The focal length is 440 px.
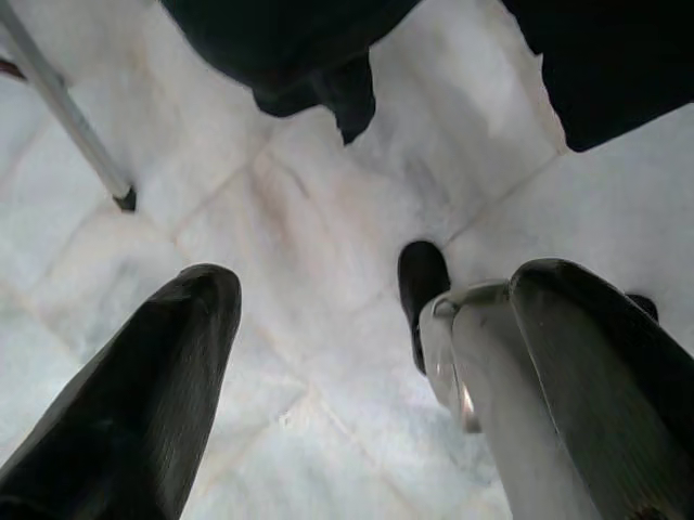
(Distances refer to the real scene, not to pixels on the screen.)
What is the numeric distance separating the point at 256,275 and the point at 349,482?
342mm

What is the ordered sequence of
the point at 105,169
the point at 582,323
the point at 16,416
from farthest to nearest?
the point at 16,416 > the point at 105,169 > the point at 582,323

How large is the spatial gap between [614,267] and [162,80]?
0.700m

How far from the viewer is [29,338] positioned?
0.688m

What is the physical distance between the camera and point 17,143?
66.2 cm

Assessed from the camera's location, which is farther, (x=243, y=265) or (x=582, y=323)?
(x=243, y=265)

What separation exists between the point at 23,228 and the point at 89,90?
23.8 cm

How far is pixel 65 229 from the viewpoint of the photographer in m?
0.667

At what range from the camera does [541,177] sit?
604 millimetres

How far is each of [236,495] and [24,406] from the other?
0.374m

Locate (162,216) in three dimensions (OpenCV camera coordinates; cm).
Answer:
(-28.4, -6.3, 65.2)

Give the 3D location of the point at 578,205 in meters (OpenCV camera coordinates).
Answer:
(0.315, -0.073, 0.601)

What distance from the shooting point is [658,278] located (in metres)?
0.596

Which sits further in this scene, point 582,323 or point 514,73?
point 514,73

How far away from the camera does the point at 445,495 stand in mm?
638

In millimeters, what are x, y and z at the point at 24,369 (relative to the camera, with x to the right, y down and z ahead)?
(-524, 180, 693)

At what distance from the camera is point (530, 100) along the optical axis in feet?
1.966

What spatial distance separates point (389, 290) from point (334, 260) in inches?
3.60

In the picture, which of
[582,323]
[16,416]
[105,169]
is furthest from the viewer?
[16,416]

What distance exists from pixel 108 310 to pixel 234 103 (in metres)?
0.372

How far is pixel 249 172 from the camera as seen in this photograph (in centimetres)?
63.9

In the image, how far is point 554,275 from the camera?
0.088 meters
